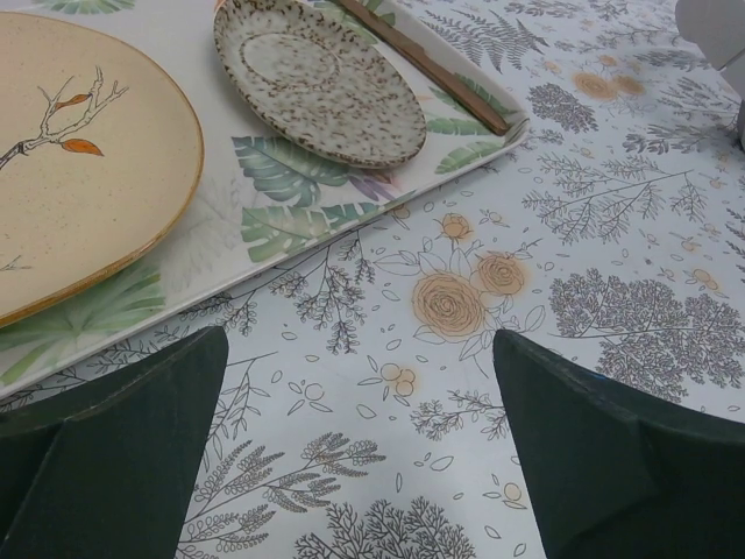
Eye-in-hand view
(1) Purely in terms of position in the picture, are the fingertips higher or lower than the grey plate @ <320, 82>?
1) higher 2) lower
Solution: 2
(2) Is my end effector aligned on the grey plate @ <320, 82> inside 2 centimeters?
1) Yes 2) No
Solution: 2
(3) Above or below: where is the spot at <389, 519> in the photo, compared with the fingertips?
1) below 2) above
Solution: 1
